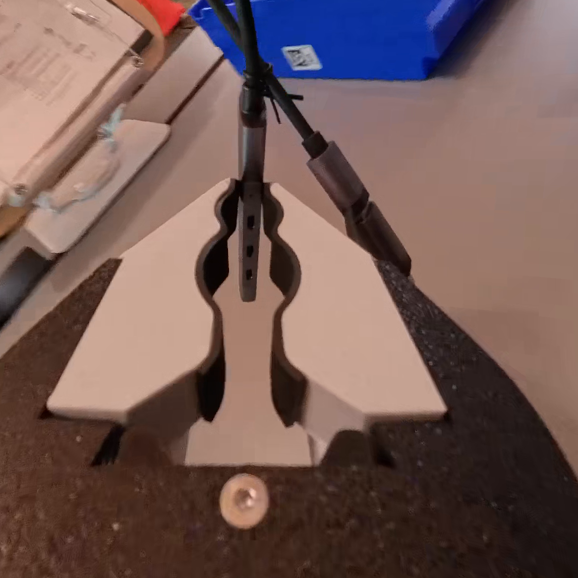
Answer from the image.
The surface at (442, 127) and the surface at (300, 441) are 24.9 cm apart.
The surface at (442, 127) is at a depth of 31.0 cm.
The distance from the camera to the surface at (328, 267) comes out to 9.6 cm.
A string stretched from the surface at (328, 267) to the surface at (240, 452) would measure 19.2 cm.
